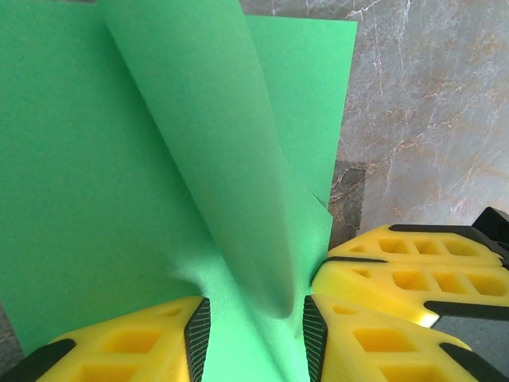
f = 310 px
Query: As seen by the hand camera, should the hand move up or down to line up on the green paper at [106, 239]?
(1) down
(2) up
Result: 2
Query: I'm aiming for the green paper at [106, 239]: left or right from here?
(1) right
(2) left
Result: 2
